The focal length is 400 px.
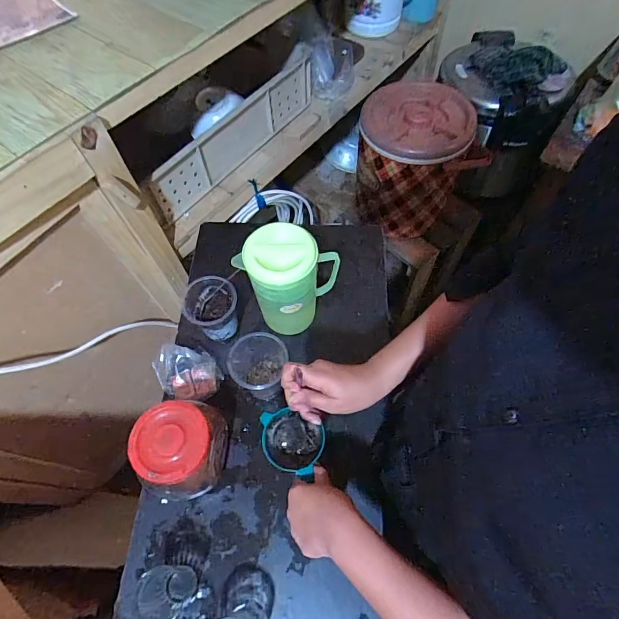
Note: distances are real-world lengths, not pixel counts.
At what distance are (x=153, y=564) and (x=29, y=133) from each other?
2.112 ft

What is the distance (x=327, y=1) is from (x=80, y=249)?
0.89 m

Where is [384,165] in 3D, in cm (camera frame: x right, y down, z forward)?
(17.9, -34.6, 94.7)

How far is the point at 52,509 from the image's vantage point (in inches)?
38.39

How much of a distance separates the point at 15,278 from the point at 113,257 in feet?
0.57

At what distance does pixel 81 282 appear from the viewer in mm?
770

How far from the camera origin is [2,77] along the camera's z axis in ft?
2.06

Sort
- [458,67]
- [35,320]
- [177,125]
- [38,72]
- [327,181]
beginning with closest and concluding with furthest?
[38,72] → [35,320] → [177,125] → [458,67] → [327,181]

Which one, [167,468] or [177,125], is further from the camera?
[177,125]

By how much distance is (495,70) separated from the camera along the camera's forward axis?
1.06 meters

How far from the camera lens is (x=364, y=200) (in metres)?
1.08

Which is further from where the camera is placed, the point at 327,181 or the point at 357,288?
the point at 327,181

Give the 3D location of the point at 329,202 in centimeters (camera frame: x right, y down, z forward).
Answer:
(7.6, -40.5, 150.0)

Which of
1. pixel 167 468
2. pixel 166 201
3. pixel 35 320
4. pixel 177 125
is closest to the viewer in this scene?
pixel 167 468

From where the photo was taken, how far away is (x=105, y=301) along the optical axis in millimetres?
827

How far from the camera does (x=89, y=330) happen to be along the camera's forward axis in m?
0.82

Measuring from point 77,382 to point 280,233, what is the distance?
0.63 metres

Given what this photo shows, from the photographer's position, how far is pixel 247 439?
65.9cm

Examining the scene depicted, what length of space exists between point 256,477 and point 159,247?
0.52 meters

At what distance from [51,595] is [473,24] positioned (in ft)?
6.46

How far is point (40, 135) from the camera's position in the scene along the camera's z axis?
1.856 ft

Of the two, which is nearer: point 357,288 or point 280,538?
point 280,538

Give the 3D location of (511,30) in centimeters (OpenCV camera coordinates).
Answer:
(63.4, -87.8, 124.4)
